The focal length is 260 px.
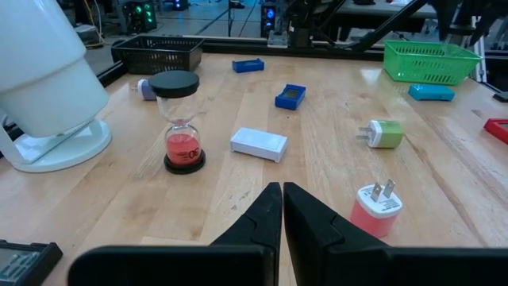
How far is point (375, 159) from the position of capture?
0.303 m

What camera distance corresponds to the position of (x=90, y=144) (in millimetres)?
300

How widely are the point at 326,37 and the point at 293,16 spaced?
0.360 ft

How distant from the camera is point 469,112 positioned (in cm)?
40.7

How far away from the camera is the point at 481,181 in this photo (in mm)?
273

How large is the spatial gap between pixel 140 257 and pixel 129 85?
19.63 inches

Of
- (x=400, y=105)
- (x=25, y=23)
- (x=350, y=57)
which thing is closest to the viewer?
(x=25, y=23)

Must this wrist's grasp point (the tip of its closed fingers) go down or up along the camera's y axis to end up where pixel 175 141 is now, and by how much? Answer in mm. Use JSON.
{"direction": "up", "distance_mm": 23}

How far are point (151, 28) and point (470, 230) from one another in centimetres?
436.8

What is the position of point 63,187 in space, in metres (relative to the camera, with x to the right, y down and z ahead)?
(-0.192, 0.042, 0.254)

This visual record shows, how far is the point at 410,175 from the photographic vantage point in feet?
0.918

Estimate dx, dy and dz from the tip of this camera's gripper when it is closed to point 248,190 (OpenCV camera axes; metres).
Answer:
(-0.018, 0.025, 0.147)

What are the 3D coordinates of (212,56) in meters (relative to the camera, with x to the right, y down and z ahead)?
(-0.103, -0.214, 0.617)

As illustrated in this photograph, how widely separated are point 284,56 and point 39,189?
53.8 centimetres

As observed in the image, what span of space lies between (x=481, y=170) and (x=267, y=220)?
335mm

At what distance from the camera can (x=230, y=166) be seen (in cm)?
28.7

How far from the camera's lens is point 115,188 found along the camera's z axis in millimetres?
255

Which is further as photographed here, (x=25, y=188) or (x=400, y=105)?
(x=400, y=105)

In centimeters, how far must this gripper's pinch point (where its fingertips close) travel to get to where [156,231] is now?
15.0

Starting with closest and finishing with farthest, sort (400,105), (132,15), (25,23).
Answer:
(25,23)
(400,105)
(132,15)

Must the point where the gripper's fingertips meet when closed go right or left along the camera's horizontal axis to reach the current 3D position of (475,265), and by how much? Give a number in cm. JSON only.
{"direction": "right", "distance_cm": 2.0}

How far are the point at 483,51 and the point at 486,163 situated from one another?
367mm

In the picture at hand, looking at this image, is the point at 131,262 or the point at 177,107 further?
the point at 177,107

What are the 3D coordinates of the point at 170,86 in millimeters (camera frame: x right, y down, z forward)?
(-74, -50, 221)

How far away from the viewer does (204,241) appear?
0.208 meters

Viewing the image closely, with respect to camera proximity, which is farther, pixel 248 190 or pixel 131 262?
pixel 248 190

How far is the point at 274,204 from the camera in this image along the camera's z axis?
3.23 inches
